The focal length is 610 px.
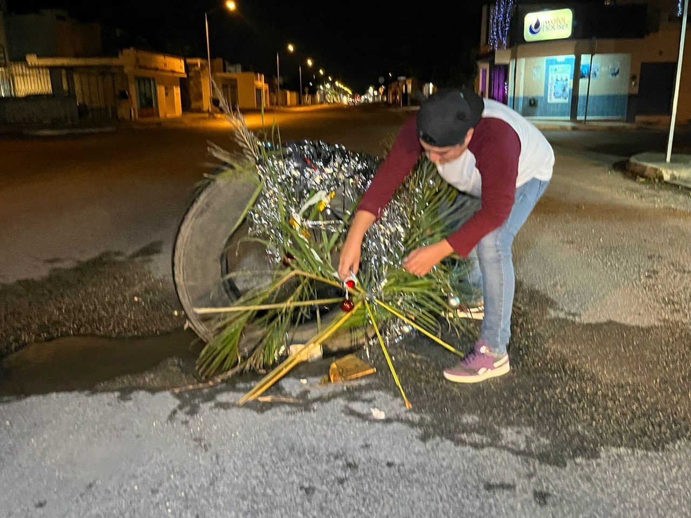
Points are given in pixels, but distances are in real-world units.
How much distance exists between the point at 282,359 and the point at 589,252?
124 inches

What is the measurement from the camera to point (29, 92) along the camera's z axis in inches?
1129

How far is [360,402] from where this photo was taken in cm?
287

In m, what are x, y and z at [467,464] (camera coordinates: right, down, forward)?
(0.48, 0.81, 2.39)

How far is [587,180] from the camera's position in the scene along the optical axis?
30.3ft

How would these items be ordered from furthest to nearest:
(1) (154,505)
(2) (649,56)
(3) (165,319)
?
1. (2) (649,56)
2. (3) (165,319)
3. (1) (154,505)

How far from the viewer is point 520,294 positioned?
4.25 m

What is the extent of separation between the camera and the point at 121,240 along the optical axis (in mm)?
5973

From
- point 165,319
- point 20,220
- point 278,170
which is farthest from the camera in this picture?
point 20,220

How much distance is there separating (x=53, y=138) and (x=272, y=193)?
57.9 ft

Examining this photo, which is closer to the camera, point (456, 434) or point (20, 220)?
point (456, 434)

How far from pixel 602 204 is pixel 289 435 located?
234 inches

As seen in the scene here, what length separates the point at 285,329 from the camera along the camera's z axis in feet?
11.0

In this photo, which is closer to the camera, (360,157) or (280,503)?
(280,503)

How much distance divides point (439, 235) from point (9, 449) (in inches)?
93.4

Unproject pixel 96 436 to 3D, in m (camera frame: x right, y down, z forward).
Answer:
(-1.07, 0.76, 2.61)

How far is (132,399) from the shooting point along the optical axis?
293 centimetres

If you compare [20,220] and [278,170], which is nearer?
[278,170]

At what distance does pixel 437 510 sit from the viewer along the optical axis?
2145 mm

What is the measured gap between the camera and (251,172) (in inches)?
131

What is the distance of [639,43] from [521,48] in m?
4.47

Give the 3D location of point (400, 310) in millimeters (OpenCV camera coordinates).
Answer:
(319, 297, 3510)

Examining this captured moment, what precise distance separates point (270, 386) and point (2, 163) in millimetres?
11202
